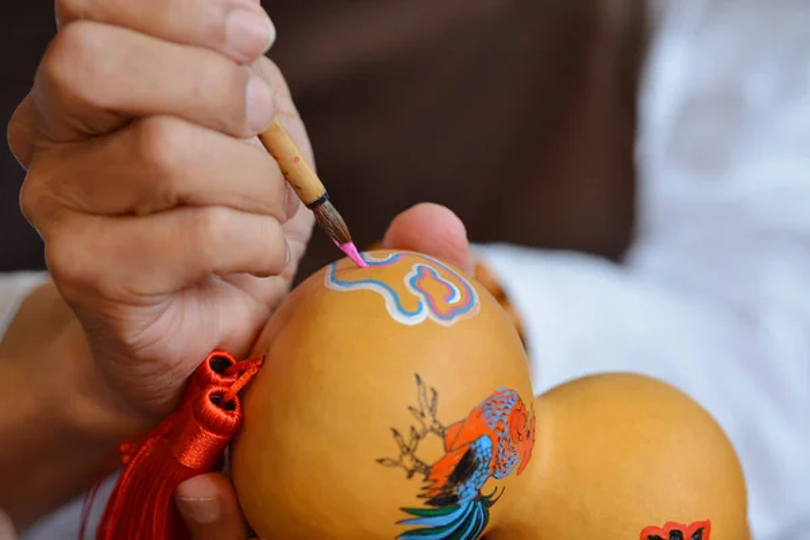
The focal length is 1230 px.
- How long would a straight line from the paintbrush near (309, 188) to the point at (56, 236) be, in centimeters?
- Roughly 5.9 centimeters in a straight line.
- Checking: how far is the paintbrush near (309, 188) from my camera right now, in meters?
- The camera is 0.290 meters from the paintbrush near (309, 188).
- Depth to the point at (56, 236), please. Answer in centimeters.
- 28.2 centimeters from the camera.
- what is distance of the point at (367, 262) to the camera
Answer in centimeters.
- About 30.4 centimeters.
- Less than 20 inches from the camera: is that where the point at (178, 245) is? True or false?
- true
